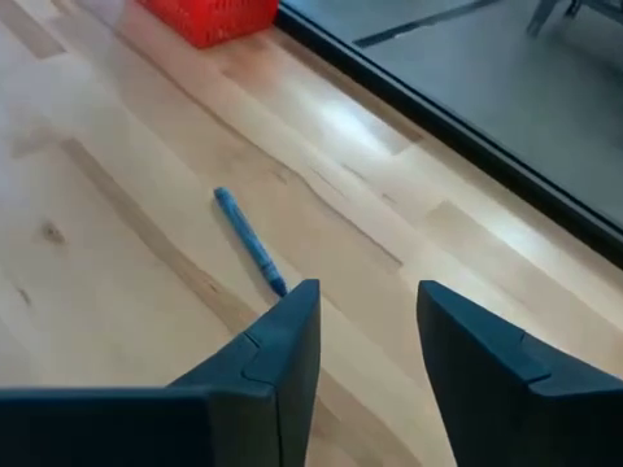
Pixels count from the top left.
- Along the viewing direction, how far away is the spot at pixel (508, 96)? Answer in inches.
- The depth is 78.2in.
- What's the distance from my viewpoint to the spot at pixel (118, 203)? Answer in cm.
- Depth: 27.4cm.
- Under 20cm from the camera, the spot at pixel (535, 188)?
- No.
